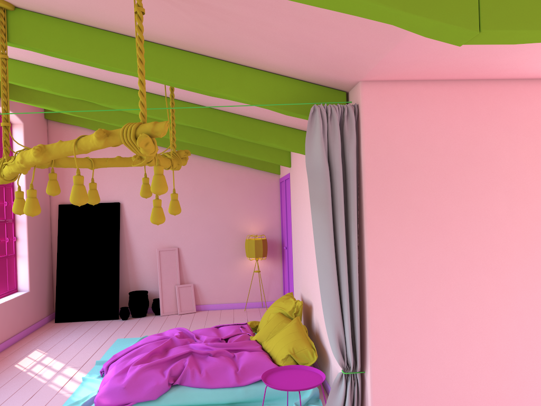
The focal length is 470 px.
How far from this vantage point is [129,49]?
3618mm

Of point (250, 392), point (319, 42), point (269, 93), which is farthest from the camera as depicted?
point (250, 392)

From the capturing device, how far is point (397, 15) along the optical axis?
1.75 metres

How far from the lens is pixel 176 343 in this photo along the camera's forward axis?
566 centimetres

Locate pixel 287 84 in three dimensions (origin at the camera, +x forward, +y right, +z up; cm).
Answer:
(372, 14, 98)

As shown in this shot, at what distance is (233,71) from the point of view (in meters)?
3.68

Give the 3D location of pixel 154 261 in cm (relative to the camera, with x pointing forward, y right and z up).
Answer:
(925, -229, -106)

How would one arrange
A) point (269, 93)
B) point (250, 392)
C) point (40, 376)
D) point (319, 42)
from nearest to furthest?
1. point (319, 42)
2. point (269, 93)
3. point (250, 392)
4. point (40, 376)

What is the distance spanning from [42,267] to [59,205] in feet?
4.05

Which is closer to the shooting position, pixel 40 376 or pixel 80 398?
pixel 80 398

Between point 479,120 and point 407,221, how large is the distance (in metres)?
0.94

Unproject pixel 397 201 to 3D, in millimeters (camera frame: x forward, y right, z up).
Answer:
(3453, 936, 50)

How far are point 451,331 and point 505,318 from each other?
43cm

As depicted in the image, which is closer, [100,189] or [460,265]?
[460,265]

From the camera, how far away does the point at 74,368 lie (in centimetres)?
613

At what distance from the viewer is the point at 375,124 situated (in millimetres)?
3437

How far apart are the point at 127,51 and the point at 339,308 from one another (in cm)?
254

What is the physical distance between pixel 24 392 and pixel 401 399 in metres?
4.29

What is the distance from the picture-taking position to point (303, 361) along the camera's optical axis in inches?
196

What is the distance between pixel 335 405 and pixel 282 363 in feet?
4.80

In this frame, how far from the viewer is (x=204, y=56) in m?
3.66

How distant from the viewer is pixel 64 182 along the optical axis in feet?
29.9

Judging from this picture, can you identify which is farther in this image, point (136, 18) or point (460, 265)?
point (460, 265)
